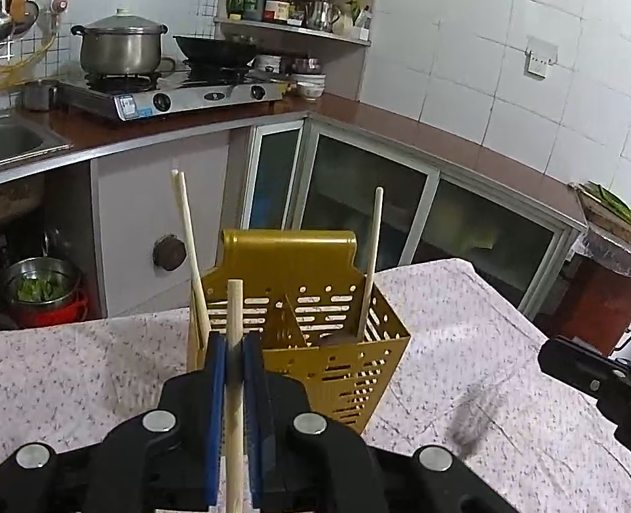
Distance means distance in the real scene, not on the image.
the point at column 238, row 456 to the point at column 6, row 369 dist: 1.1 ft
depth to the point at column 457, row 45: 5.2 ft
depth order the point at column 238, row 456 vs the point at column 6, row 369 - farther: The point at column 6, row 369
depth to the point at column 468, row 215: 4.5 ft
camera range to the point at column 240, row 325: 0.4 ft
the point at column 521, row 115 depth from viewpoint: 5.2 ft
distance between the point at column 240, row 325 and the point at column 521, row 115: 6.1 ft
